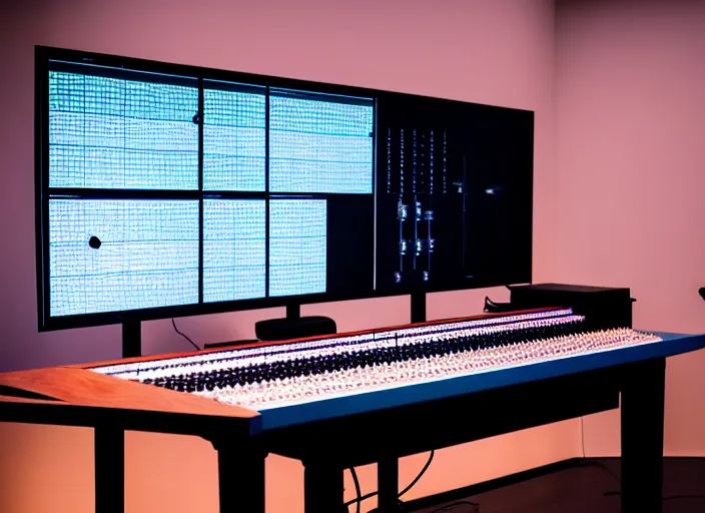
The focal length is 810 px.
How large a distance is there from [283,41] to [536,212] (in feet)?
5.25

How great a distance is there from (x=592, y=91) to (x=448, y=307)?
1.34m

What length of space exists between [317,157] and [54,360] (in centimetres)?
93

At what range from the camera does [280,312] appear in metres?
2.82

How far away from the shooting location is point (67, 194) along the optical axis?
1582mm

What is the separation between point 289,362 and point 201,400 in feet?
1.11

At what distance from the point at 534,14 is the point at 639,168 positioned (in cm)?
87

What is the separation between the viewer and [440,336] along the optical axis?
187cm

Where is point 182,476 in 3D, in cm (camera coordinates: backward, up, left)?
(-253, -69, 53)

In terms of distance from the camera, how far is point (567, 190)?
12.8ft

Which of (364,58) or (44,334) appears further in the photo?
(364,58)

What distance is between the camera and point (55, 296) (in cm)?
157

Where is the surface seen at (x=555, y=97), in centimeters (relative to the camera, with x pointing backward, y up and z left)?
(-389, 76, -97)

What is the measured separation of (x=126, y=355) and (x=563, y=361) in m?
0.93

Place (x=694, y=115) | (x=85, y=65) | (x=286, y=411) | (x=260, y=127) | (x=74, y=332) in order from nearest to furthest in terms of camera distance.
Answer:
(x=286, y=411) < (x=85, y=65) < (x=260, y=127) < (x=74, y=332) < (x=694, y=115)

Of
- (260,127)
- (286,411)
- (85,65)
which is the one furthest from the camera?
(260,127)

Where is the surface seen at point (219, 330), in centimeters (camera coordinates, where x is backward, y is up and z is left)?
(-261, -24, 43)

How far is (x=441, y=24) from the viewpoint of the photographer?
3242 millimetres

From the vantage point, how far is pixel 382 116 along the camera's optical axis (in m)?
2.15

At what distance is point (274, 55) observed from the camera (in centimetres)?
269

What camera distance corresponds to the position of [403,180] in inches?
86.9

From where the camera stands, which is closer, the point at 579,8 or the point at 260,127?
the point at 260,127
